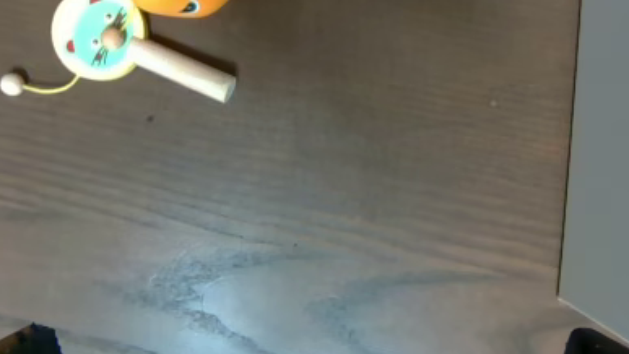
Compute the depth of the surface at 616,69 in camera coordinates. About 262 mm from the camera.
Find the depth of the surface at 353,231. Its depth is about 303 mm.
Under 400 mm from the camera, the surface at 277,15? yes
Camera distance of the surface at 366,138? Somewhere near 298 mm.
